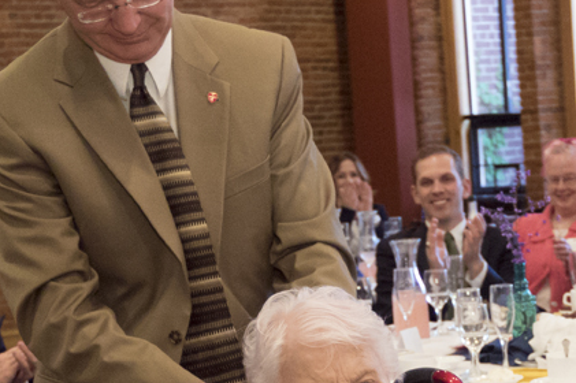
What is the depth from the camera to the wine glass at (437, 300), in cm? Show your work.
Edges: (437, 267), (439, 334)
True size parallel to the image plane ≈ 22.8 cm
Apparent size = sqrt((439 - 437)^2 + (334 - 267)^2) = 67 px
Focal length ≈ 1360 px
Distance from the camera = focal length * true size / apparent size = 1360 * 22.8 / 67 = 462.8 cm
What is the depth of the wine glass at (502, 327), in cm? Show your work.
Edges: (506, 283), (504, 370)
True size parallel to the image plane ≈ 26.1 cm
Apparent size = sqrt((506 - 504)^2 + (370 - 283)^2) = 87 px
Distance from the camera = focal length * true size / apparent size = 1360 * 26.1 / 87 = 408.0 cm
